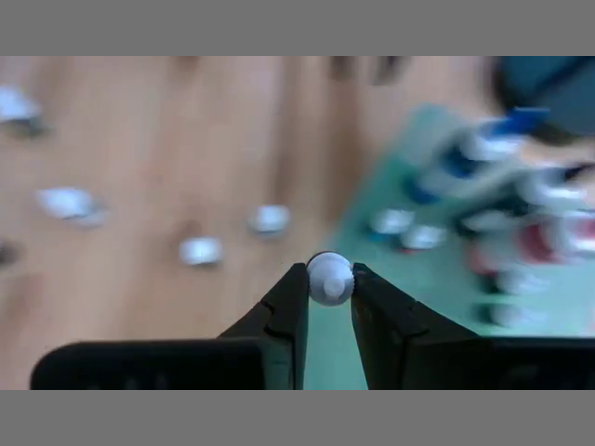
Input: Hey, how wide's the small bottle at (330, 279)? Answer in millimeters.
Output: I'd say 14 mm.
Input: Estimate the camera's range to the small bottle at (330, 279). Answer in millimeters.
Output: Depth: 93 mm.
